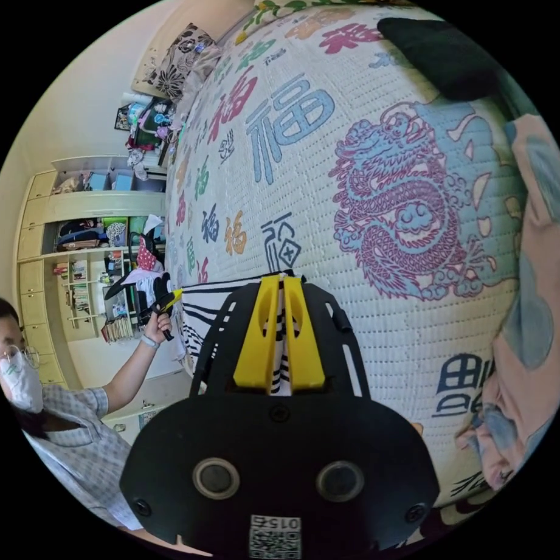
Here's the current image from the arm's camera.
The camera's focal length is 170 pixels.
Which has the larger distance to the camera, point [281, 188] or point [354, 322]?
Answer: point [281, 188]
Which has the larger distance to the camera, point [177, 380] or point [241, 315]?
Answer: point [177, 380]
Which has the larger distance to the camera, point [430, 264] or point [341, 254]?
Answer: point [341, 254]
